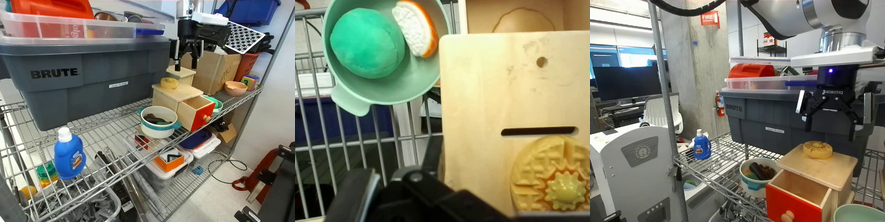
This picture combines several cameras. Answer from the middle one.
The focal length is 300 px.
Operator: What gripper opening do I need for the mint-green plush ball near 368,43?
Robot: roughly 2.5 in
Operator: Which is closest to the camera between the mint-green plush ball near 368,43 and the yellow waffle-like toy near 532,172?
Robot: the yellow waffle-like toy
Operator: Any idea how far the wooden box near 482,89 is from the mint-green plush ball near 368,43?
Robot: roughly 4.4 in
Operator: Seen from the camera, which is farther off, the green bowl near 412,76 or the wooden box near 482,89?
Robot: the green bowl
